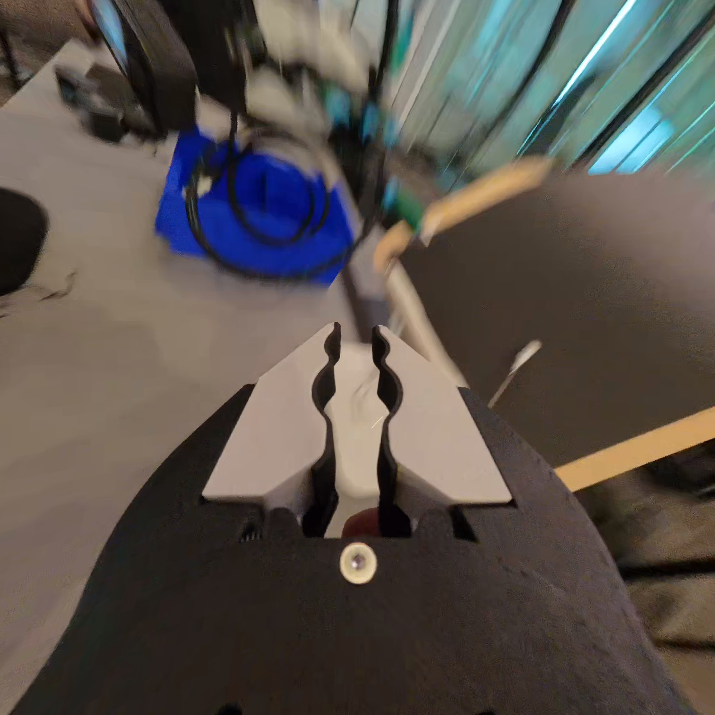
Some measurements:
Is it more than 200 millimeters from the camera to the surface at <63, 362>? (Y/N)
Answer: Y
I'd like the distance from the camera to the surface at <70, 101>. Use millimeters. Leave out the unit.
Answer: 637
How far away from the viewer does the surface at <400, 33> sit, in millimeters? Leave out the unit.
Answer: 3370
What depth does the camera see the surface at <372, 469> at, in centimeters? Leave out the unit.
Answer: 39.4
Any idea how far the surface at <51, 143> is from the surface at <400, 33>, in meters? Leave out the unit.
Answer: 4.492
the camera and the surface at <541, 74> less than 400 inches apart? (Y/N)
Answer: Y
